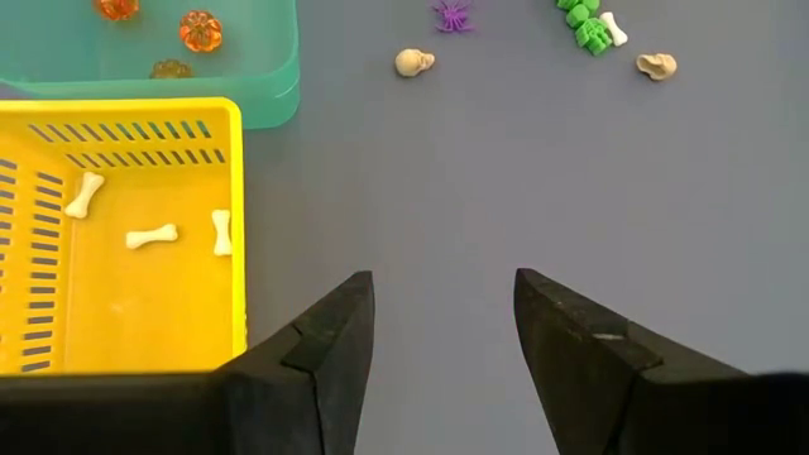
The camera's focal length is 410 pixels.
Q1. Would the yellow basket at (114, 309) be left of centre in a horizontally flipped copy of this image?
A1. no

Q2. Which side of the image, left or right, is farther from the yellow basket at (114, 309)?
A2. right

